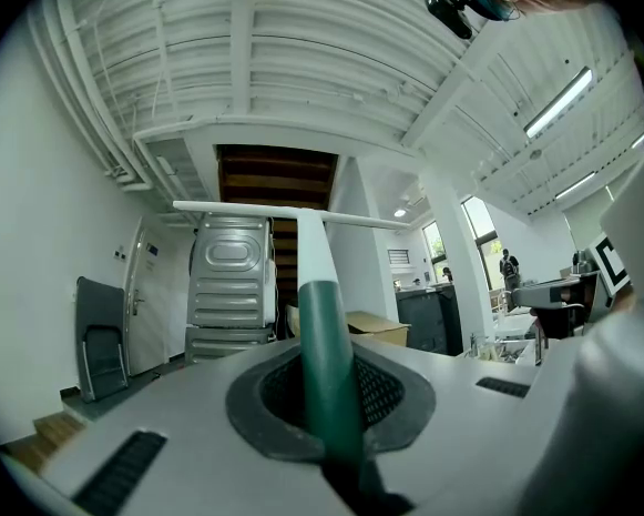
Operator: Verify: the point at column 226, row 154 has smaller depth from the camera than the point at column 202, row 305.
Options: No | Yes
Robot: No
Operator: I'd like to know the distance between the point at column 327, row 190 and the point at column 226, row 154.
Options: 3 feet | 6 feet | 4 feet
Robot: 4 feet
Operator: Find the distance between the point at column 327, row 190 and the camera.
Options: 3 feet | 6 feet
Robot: 6 feet
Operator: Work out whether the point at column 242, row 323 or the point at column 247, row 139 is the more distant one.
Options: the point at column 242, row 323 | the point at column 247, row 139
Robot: the point at column 247, row 139
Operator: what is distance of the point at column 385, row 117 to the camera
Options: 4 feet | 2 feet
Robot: 4 feet
